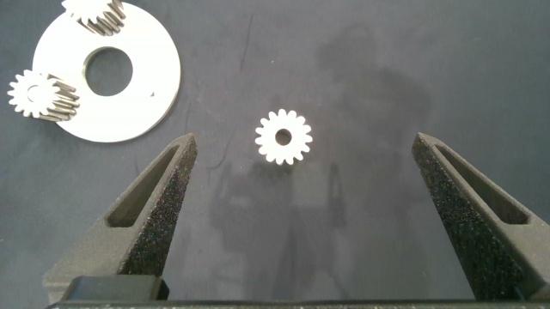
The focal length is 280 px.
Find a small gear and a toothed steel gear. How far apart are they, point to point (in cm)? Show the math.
Small gear: pixel (285, 125), depth ≈ 24.7 cm
Toothed steel gear: pixel (98, 14), depth ≈ 24.2 cm
Difference in the image plane ≈ 19.0 cm
Depth difference = 24.7 - 24.2 = 0.5 cm
Total distance = √(difference in the image plane² + depth difference²) = √(19.0² + 0.5²) = 19.0 cm
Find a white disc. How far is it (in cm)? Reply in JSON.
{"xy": [115, 117], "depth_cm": 26.5}
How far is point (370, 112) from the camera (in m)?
0.281
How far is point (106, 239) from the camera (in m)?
0.073
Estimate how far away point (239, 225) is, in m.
0.273
